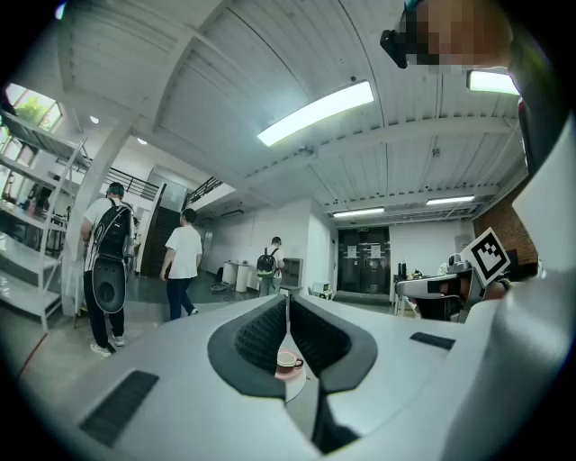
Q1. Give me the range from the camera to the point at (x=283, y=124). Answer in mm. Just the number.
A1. 1213

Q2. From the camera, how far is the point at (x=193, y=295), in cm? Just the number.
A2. 228.6

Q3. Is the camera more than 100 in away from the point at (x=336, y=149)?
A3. no

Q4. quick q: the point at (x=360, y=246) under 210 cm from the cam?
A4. no

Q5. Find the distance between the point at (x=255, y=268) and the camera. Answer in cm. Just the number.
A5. 384.1

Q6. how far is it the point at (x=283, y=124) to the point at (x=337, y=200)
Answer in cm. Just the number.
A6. 288.4

